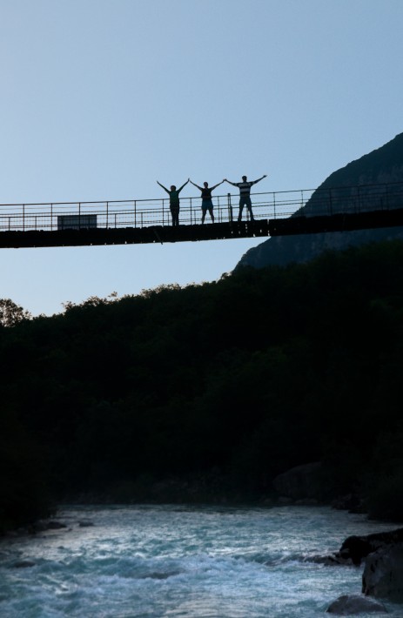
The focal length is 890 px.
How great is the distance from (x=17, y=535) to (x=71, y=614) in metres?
13.4

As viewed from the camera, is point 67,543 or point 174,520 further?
point 174,520

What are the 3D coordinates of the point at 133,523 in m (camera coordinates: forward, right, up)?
(32.31, -2.46, -7.78)

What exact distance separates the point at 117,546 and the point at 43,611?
9.10m

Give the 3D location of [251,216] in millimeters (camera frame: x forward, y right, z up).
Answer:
(30406, 1724, 3165)

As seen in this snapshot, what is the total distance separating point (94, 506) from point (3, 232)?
20007mm

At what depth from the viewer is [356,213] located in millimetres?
29531

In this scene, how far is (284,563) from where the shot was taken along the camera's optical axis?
20422mm

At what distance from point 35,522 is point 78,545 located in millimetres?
6861

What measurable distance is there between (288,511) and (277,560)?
14.7 metres

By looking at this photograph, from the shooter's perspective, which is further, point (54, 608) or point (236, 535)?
point (236, 535)

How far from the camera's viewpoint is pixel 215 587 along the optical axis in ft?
58.3

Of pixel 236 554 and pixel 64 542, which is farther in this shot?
pixel 64 542

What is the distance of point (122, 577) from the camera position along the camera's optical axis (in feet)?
63.9

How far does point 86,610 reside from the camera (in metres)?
15.8

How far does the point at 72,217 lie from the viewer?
31250 millimetres

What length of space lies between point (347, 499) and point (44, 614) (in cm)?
2268

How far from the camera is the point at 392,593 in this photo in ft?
51.5

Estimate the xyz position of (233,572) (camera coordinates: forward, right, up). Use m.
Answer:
(19.48, 0.70, -5.76)

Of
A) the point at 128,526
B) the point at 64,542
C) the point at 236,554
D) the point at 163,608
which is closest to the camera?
the point at 163,608

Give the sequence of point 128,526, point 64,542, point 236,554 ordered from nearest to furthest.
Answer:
point 236,554 < point 64,542 < point 128,526

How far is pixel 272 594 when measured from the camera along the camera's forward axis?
16.8 m

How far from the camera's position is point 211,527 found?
96.7 feet
